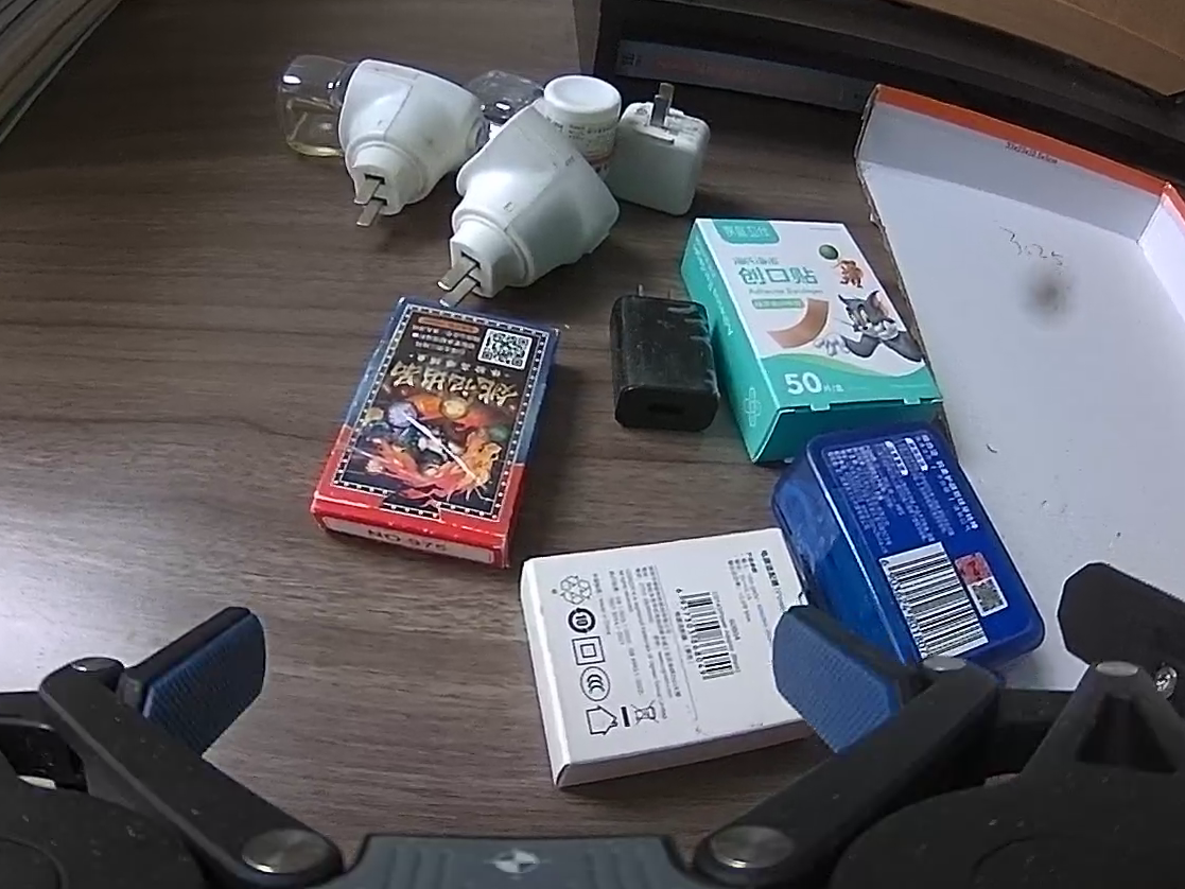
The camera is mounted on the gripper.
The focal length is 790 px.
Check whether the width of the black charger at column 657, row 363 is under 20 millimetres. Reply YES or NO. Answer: NO.
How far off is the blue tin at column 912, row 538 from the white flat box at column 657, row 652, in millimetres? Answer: 87 millimetres.
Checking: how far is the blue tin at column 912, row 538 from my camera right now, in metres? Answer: 0.212 metres.
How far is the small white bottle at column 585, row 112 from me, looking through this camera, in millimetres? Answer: 301 millimetres.
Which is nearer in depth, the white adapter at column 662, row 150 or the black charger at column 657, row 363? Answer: The black charger.
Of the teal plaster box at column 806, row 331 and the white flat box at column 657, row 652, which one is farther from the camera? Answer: The teal plaster box.
